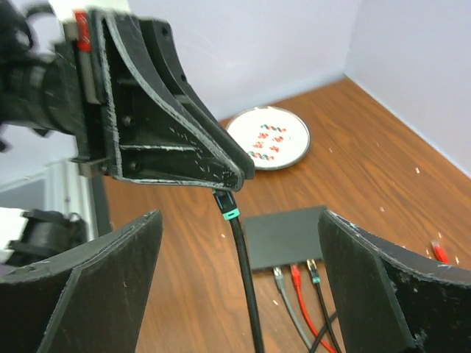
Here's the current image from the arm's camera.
When the switch port is moved to the plug, is the motion up or down in the image? up
In a straight line, is the black box @ <283, 229> more than 190 millimetres from where the gripper's fingertips are? yes
is the switch port closer to the camera than the plug or farther? one word please farther
Can you tell if the switch port is to the right of your hand? yes
